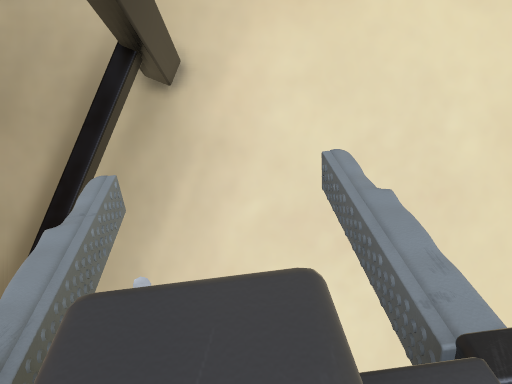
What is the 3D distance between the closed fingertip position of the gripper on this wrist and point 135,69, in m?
0.74

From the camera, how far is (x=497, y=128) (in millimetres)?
1026

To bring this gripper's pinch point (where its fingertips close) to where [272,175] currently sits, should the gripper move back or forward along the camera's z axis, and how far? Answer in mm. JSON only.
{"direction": "forward", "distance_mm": 836}

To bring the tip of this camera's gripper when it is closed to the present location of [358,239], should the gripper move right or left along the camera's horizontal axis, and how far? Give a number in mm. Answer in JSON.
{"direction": "right", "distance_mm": 44}

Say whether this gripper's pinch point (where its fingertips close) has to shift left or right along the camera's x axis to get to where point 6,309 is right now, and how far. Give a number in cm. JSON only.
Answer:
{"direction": "left", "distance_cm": 4.5}

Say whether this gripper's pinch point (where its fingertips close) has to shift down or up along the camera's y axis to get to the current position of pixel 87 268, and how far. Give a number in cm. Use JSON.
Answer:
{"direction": "down", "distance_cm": 2.7}

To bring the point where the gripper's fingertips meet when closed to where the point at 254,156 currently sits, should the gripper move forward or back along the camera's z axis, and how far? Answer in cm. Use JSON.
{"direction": "forward", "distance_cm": 83.6}

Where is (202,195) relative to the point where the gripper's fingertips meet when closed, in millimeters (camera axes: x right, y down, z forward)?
(-115, 13, 829)

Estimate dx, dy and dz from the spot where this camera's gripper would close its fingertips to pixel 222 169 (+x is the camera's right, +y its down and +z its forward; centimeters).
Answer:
(-6.7, -5.0, 83.2)

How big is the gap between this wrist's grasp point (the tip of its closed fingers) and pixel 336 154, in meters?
0.05

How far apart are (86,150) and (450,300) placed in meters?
0.80

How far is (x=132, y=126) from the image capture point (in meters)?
1.00

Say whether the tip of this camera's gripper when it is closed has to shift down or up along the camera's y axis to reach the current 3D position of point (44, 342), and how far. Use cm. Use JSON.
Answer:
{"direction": "down", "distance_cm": 3.8}

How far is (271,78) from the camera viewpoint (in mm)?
1010

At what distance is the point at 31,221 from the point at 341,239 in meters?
0.74

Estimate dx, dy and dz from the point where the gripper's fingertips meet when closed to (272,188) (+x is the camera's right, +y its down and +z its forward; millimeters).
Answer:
(54, -4, 835)

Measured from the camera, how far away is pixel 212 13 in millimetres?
1010

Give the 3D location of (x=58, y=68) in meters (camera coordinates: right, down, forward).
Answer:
(-0.474, -0.296, 0.994)

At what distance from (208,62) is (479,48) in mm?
673

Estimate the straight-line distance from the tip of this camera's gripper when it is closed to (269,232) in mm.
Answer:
839
